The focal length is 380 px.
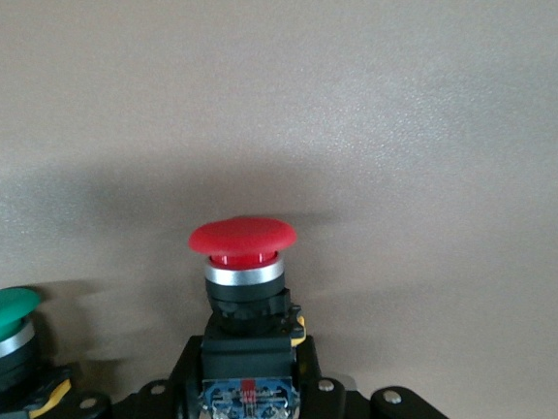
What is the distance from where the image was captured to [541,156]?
6.09 inches

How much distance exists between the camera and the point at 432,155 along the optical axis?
154 mm

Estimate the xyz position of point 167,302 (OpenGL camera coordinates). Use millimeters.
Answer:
(-49, -40, -161)

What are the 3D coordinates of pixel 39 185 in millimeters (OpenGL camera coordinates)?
(-100, 10, -155)

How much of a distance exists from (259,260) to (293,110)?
0.204 ft

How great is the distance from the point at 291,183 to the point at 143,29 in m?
0.08

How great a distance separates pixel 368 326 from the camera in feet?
0.54

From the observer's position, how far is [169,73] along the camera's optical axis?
0.492 ft

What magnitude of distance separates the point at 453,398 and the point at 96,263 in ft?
0.56

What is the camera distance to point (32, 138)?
0.501 feet

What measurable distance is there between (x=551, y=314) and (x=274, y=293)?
0.12m

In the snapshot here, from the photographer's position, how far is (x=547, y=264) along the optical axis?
6.30 inches

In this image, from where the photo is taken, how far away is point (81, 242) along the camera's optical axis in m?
0.16

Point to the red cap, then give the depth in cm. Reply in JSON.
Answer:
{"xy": [242, 237], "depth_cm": 13.2}

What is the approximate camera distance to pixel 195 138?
0.15 m
